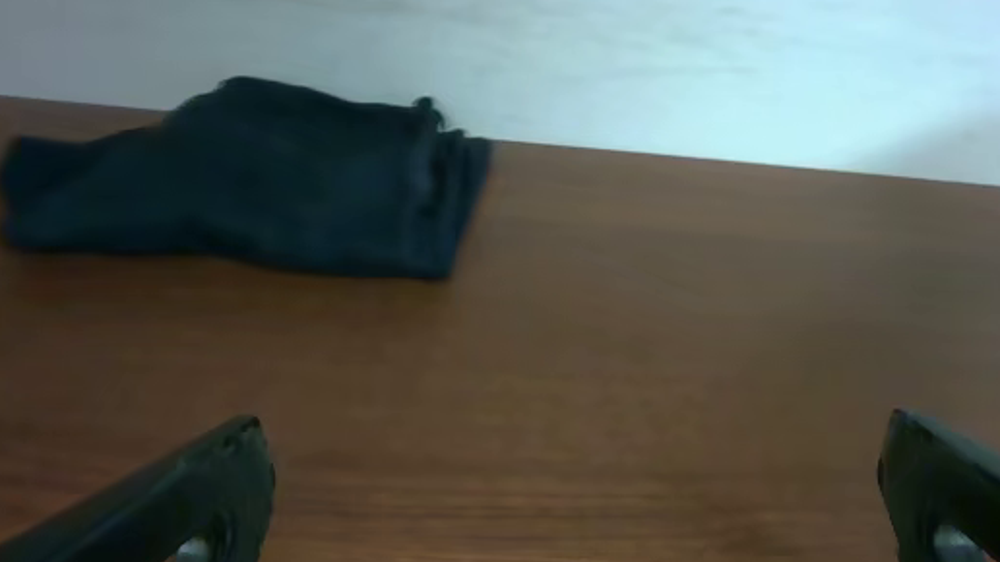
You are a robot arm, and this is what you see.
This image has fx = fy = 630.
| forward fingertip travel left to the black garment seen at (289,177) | 33.7 centimeters. |
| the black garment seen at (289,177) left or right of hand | Left. |
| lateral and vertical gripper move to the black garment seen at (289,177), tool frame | Left by 20.5 centimeters, down by 9.1 centimeters. |
